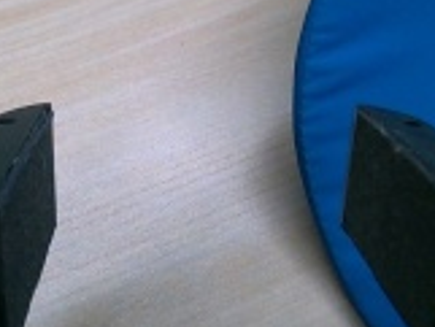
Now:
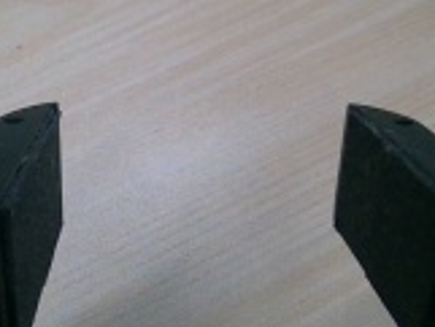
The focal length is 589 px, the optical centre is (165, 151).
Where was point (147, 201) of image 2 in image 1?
[196, 138]
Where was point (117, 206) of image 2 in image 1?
[167, 141]
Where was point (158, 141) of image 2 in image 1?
[208, 84]
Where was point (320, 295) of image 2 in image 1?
hidden
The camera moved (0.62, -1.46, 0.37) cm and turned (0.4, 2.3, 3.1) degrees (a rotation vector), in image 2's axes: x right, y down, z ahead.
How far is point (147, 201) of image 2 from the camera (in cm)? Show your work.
In image 1: (196, 138)
Lens distortion: small
With the camera's turn undone = (196, 138) rotated by (-0.4, -2.3, -3.1) degrees = (172, 141)
Disparity in y = 141 - 201 = -60 px
Pixels from centre = 141 - 151 = -10 px
Depth = (focal length * move down - pixels from centre * move ahead) / disparity = (589 * (-1.46) - (-10) * 0.37) / (-60) = (-859.94 - (-3.7)) / (-60) = -856.24 / (-60) = 14.3 cm
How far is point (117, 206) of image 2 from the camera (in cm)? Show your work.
In image 1: (167, 141)
Lens distortion: small
With the camera's turn undone = (167, 141) rotated by (-0.4, -2.3, -3.1) degrees = (143, 146)
Disparity in y = 146 - 206 = -60 px
Pixels from centre = 146 - 151 = -5 px
Depth = (focal length * move down - pixels from centre * move ahead) / disparity = (589 * (-1.46) - (-5) * 0.37) / (-60) = (-859.94 - (-1.85)) / (-60) = -858.09 / (-60) = 14.3 cm
